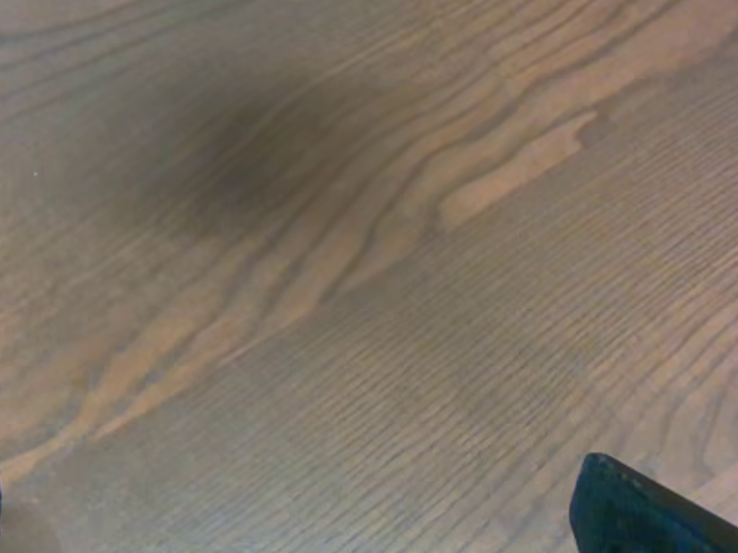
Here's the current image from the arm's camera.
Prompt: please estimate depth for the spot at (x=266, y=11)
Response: 37.3 cm

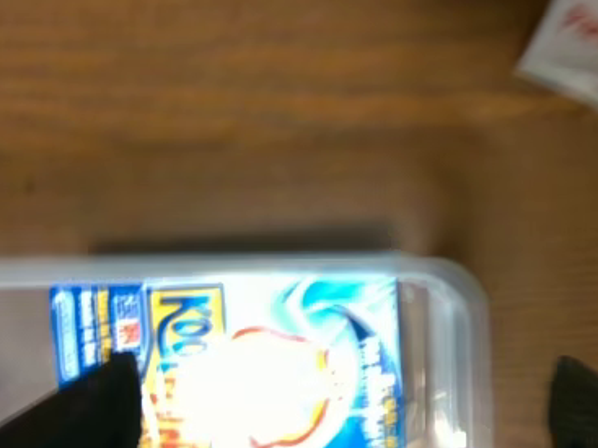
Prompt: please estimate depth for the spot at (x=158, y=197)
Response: 29.7 cm

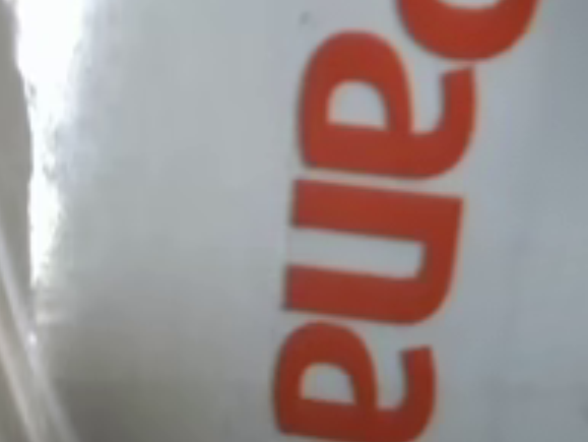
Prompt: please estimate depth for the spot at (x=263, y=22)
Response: 5.3 cm

